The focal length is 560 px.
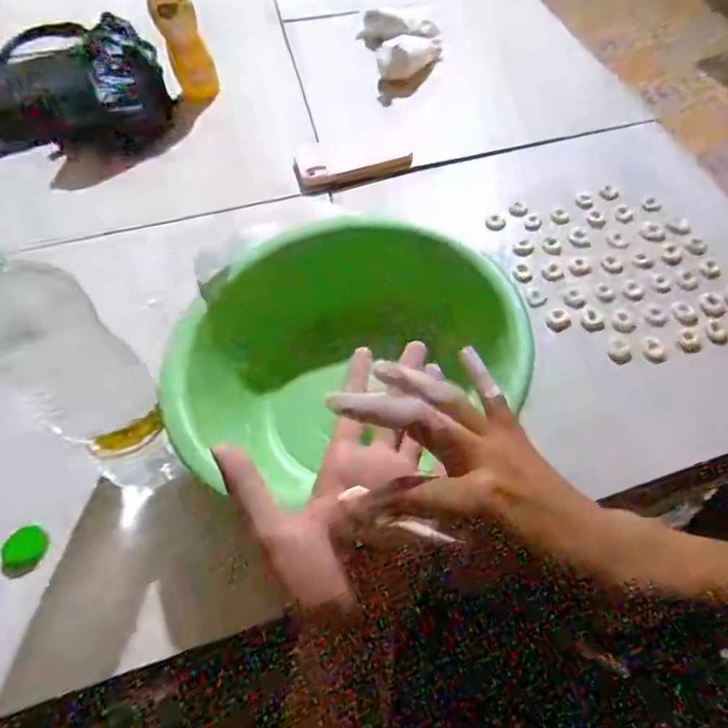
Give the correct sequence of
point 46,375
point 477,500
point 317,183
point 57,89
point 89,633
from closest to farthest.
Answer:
point 477,500, point 46,375, point 89,633, point 317,183, point 57,89

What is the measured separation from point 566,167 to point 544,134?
0.275 ft

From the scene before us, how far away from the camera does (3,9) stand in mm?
1086

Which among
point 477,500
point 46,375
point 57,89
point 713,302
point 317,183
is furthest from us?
point 57,89

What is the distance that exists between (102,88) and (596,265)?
27.66 inches

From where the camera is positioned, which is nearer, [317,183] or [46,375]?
[46,375]

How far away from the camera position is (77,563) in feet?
1.728

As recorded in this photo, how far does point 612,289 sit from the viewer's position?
57.1cm

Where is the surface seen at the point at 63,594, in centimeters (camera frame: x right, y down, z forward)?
(-22.3, 17.6, 51.6)

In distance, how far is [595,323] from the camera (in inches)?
21.97

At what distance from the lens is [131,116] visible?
2.753 feet

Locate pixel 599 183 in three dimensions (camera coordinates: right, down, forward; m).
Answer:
(0.307, -0.234, 0.661)

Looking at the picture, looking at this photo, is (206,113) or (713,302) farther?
(206,113)

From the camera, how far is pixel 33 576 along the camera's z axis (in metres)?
0.520

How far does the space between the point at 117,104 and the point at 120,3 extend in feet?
1.463

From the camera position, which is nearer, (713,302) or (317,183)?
(713,302)

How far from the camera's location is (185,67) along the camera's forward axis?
2.715 feet

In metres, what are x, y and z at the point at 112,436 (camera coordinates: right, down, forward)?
(-0.181, 0.051, 0.481)

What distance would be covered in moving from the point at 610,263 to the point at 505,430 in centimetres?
39.4

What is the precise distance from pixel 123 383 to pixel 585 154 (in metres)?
0.569

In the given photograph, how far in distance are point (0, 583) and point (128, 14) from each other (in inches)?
40.91

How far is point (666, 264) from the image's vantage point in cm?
57.6

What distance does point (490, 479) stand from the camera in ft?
0.799
